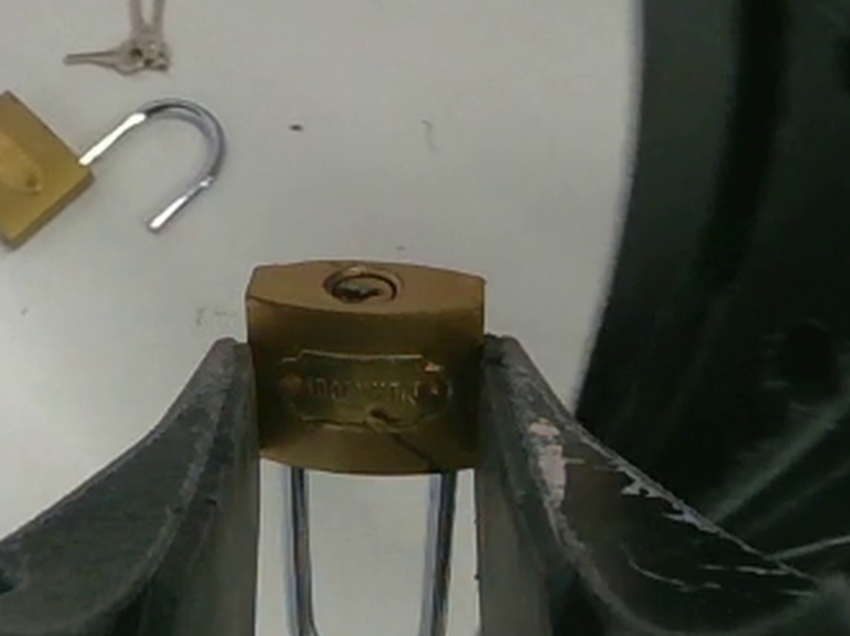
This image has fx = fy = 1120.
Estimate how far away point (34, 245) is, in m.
0.520
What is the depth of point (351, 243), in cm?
50.9
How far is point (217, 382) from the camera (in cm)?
12.6
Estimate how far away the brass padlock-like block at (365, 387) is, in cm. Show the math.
Real size ≈ 2.7 cm
Edge pixels: (365, 263), (365, 472)
Apparent size = 472 - 263 = 209 px
Depth = focal length * real size / apparent size = 1120 * 2.7 / 209 = 14.5 cm
